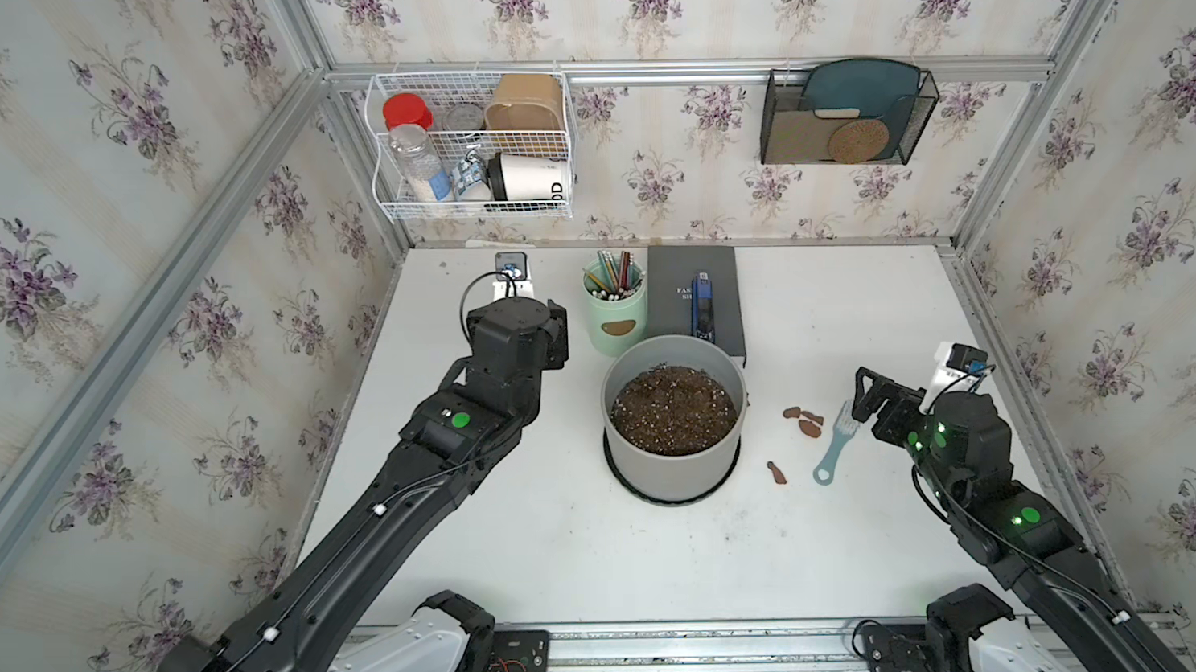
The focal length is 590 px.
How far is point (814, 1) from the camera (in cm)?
91.6
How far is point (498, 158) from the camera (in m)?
0.933
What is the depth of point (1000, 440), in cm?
55.2
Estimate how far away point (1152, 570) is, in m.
0.801
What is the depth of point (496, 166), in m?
0.930
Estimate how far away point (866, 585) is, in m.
0.816
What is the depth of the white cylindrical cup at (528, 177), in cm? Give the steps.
Physical size ~ 13.7 cm
Opposite edges: (484, 177), (572, 177)
Apparent size = 572 - 484 = 88 px
Distance = focal length * physical size / apparent size = 590 * 13.7 / 88 = 91.9 cm
